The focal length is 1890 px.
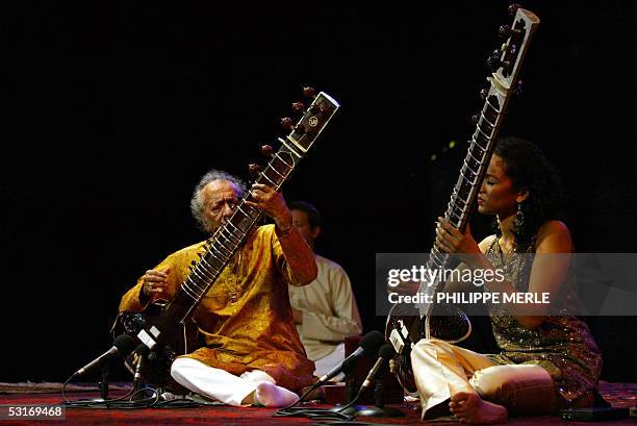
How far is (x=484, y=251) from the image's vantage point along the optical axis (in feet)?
25.4

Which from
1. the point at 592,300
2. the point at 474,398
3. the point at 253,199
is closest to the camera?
the point at 474,398

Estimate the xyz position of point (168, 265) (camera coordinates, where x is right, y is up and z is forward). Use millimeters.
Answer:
(-746, -258, 9398)

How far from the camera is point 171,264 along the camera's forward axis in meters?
9.43

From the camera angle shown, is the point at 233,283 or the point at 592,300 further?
the point at 592,300

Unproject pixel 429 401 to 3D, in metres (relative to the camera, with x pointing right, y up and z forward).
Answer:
(0.40, -0.68, 6.81)

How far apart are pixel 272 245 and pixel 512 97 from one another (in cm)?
234

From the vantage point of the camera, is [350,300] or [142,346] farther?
[350,300]

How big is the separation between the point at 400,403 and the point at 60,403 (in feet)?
5.33

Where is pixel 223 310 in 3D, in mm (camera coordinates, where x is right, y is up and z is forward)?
(-451, -463, 8969)

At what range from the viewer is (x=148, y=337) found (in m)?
8.66

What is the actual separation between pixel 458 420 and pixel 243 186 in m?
3.22

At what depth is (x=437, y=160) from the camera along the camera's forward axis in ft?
42.9

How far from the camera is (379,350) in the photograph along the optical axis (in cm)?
685

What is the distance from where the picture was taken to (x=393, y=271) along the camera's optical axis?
796 cm

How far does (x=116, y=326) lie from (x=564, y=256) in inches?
108

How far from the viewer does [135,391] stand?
8.16m

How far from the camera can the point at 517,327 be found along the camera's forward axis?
725 centimetres

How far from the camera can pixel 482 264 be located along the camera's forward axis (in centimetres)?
677

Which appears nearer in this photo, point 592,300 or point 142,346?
point 142,346

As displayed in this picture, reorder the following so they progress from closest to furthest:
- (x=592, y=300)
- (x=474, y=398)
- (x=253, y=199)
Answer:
1. (x=474, y=398)
2. (x=253, y=199)
3. (x=592, y=300)

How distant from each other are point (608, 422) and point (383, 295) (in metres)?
6.73

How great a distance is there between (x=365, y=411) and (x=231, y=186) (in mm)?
2470
